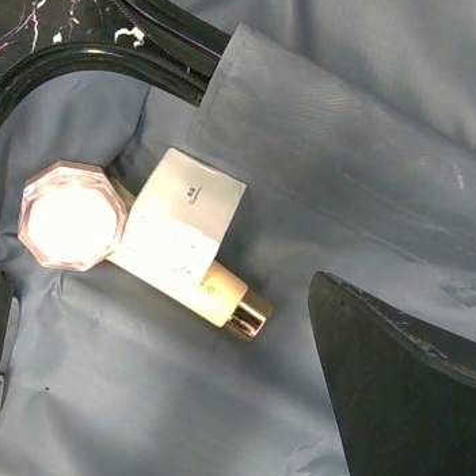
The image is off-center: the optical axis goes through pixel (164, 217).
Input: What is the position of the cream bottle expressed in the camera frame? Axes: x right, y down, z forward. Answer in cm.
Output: (4.1, 5.2, 34.6)
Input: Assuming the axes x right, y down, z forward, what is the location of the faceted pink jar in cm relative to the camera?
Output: (-5.4, -0.1, 32.3)
